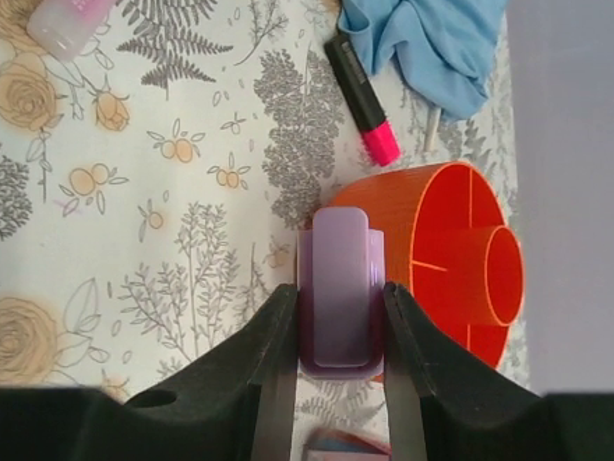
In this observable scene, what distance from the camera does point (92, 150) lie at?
26.8 centimetres

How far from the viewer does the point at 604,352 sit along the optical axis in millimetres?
645

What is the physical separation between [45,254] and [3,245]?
0.02 meters

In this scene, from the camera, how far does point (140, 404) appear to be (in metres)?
0.07

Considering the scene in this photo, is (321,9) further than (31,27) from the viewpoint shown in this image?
Yes

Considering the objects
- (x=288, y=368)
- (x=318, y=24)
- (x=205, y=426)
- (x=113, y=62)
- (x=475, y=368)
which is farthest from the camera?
(x=318, y=24)

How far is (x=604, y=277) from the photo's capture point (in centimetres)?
64.4

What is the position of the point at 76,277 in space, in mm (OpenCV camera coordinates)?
(-105, 21, 258)

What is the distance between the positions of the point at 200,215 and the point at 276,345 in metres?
0.22

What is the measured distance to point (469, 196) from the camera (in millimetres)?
357

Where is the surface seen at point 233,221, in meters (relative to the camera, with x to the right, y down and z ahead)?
(-0.043, -0.005, 0.330)

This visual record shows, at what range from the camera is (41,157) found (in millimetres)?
250

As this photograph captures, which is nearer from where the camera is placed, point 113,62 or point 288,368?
point 288,368

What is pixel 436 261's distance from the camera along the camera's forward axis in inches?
13.07

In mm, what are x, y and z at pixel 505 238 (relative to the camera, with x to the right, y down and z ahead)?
(128, 5, 345)

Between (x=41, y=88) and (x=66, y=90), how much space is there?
11mm

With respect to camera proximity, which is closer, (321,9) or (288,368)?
(288,368)

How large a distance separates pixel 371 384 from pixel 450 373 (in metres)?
0.35

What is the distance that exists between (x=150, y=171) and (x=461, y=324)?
0.20 meters

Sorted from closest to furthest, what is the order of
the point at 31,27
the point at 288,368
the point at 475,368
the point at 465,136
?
the point at 475,368 → the point at 288,368 → the point at 31,27 → the point at 465,136

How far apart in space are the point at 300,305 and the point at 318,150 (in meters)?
0.27

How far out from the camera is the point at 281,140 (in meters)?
0.36

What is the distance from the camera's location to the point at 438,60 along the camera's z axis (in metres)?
0.51
